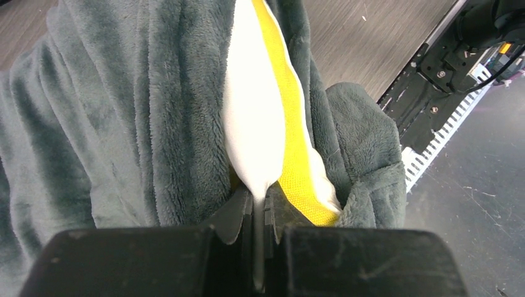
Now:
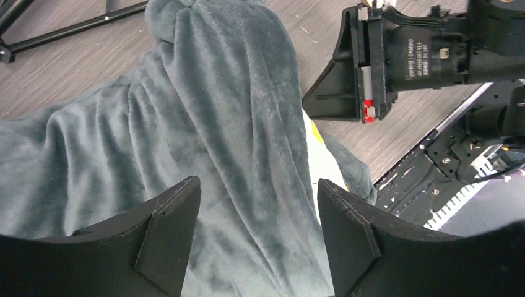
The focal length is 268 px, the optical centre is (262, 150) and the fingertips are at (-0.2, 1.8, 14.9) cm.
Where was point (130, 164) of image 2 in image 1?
[64, 142]
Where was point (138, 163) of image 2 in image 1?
[69, 136]
